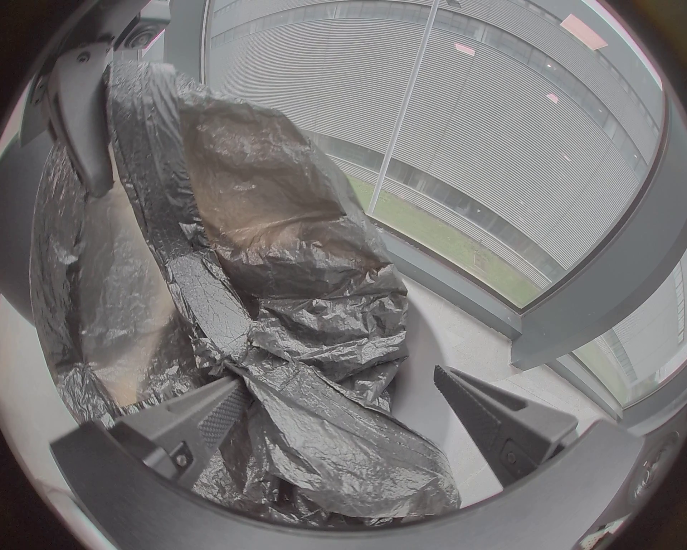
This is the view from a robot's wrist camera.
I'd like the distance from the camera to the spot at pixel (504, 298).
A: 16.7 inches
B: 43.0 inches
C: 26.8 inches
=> A
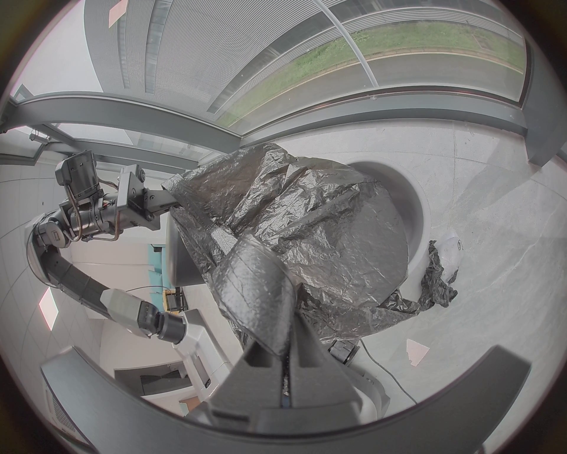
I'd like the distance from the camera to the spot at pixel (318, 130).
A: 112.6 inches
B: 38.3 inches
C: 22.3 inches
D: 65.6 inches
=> C
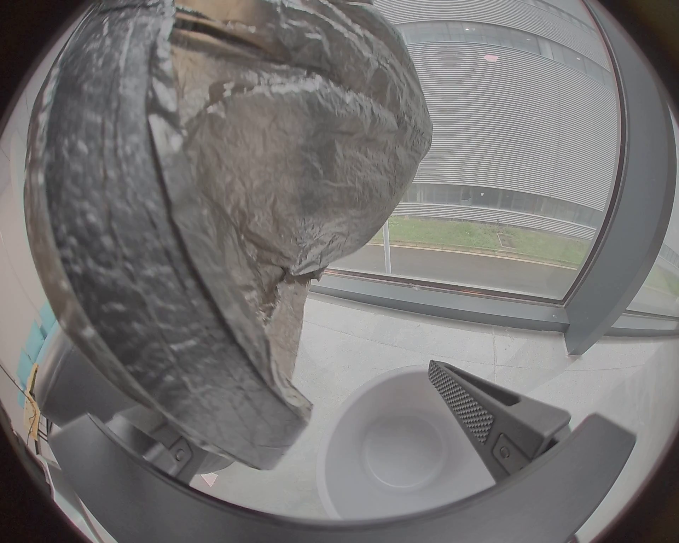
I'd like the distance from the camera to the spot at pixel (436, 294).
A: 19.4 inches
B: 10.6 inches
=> A
